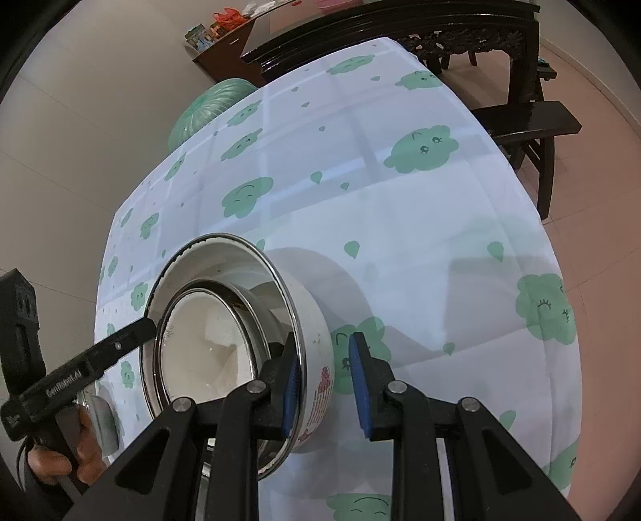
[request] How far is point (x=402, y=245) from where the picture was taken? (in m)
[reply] 0.156
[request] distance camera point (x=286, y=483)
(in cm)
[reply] 14.2
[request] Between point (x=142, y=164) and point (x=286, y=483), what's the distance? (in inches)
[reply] 53.4
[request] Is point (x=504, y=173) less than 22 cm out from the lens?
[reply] Yes
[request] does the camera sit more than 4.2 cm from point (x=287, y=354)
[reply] Yes
